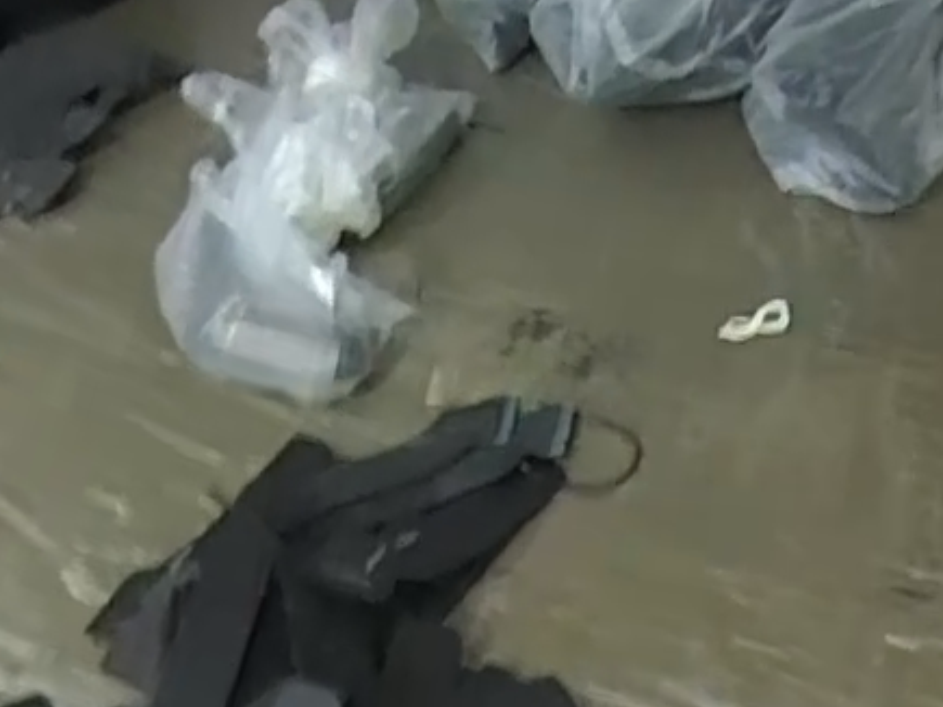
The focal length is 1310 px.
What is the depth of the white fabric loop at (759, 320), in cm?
62.5
